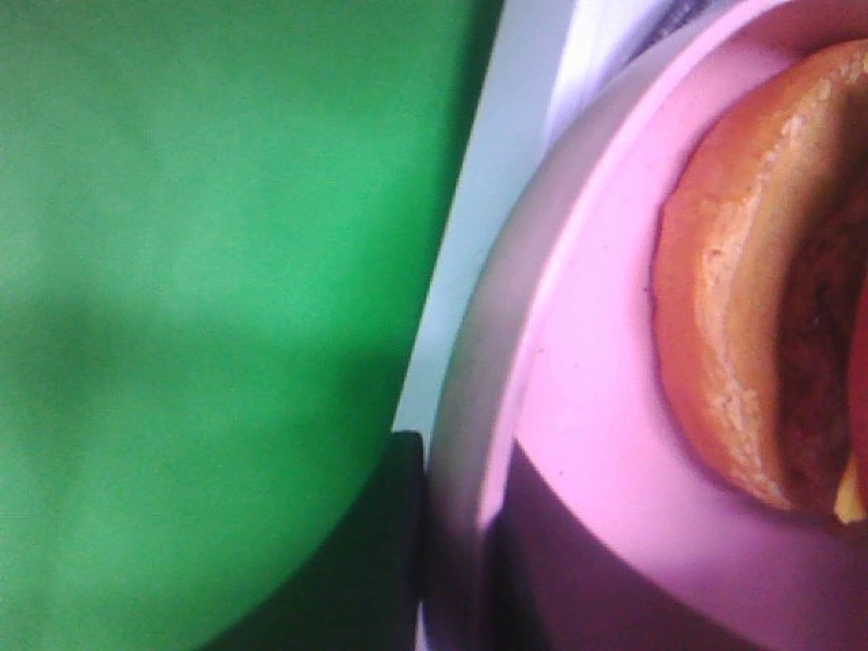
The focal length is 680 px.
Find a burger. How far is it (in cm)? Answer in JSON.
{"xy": [760, 299], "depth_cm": 12.9}
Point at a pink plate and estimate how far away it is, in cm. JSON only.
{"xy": [583, 380], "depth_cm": 13.9}
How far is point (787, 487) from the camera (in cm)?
13.6
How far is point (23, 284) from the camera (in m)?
0.135
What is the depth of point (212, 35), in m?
0.145
